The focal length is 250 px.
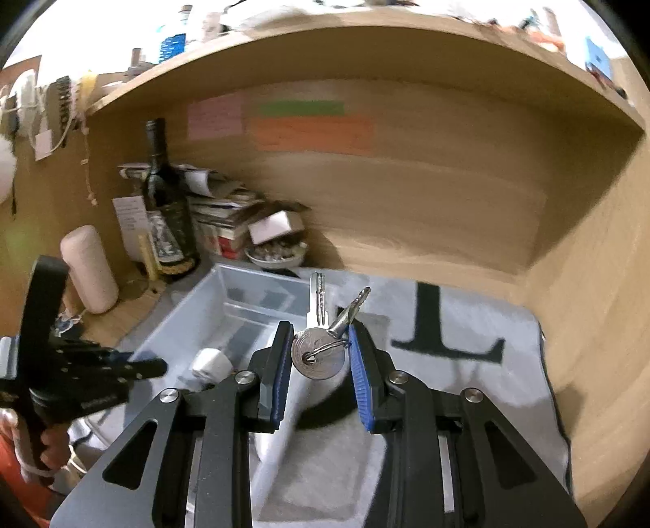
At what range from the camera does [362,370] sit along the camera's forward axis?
8.3cm

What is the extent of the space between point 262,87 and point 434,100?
28.9 centimetres

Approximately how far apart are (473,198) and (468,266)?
0.126 m

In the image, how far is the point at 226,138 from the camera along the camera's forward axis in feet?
1.375

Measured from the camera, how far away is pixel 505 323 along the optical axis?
0.984ft

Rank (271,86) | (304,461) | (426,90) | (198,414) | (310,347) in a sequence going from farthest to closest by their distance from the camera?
(271,86), (426,90), (304,461), (310,347), (198,414)

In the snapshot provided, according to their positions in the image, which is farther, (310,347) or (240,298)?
(240,298)

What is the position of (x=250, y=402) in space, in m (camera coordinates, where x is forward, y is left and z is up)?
(0.069, 0.021, -0.042)

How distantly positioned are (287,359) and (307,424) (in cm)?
16.5

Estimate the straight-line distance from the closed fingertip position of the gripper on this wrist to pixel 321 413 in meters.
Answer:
0.146

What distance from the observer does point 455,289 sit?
1.239ft

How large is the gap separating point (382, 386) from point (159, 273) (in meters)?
0.487

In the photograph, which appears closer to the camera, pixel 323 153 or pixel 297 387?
pixel 297 387

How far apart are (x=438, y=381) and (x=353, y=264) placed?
0.902 feet

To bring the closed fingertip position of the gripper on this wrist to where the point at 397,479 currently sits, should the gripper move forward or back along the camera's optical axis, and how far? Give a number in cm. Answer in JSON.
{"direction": "back", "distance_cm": 8.8}

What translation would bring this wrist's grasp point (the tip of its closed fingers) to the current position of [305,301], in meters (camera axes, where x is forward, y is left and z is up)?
(0.174, 0.016, -0.002)

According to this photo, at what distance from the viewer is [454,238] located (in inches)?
15.13

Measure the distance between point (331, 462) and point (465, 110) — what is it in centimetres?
47.5

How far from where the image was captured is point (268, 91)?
1.150 ft

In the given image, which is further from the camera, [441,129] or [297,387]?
[441,129]

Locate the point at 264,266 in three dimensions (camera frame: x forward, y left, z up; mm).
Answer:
(403, 87, 6)

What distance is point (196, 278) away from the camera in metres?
0.379

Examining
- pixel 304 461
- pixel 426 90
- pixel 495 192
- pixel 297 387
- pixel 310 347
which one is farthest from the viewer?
pixel 495 192

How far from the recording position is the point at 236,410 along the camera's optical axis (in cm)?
6.0

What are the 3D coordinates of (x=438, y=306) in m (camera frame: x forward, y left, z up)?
(0.356, -0.187, -0.056)

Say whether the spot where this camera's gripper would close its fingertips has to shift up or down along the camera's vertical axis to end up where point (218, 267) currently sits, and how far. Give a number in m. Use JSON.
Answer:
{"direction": "up", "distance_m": 0.040}

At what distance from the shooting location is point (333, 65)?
23.6cm
